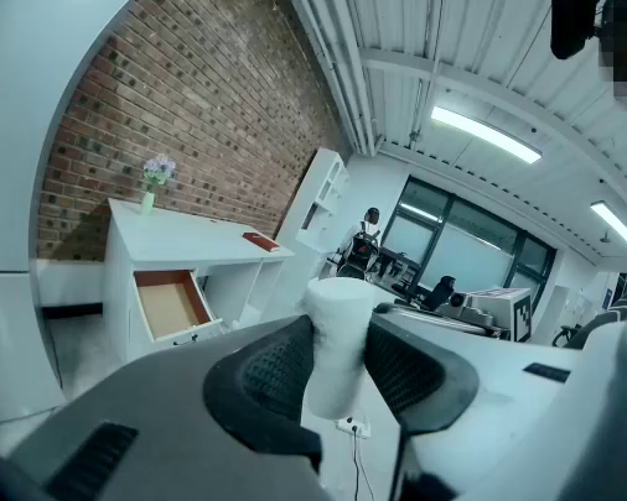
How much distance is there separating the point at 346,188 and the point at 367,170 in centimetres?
66.8

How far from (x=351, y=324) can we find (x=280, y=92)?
196.0cm

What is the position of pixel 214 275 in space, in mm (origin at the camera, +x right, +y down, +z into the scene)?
(-870, 230, 1595)

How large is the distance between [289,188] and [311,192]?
0.965ft

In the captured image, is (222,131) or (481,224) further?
(481,224)

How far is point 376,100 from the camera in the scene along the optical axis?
2147 mm

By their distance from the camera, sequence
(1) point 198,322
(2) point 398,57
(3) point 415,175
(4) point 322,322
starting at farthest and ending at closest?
(3) point 415,175 → (2) point 398,57 → (1) point 198,322 → (4) point 322,322

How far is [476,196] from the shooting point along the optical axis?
107.96 inches

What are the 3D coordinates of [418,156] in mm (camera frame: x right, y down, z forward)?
(1997, -1797, 2957)

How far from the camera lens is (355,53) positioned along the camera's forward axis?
1.122 metres

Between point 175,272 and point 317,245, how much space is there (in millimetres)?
2058

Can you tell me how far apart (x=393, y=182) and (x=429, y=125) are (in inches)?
50.00

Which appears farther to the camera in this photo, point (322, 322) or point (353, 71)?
point (353, 71)

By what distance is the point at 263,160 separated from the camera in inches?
66.59

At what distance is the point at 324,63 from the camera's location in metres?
1.436

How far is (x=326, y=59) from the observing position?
4.357ft

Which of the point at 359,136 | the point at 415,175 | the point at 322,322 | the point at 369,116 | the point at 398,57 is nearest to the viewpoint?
the point at 322,322

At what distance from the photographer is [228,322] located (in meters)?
1.551

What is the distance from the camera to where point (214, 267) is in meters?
1.593

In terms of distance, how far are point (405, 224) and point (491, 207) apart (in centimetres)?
190.3

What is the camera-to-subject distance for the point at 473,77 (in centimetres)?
89.0

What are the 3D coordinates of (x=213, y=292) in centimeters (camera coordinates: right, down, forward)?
(-89.2, 38.7, 160.6)

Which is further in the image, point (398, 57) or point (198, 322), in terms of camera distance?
point (398, 57)
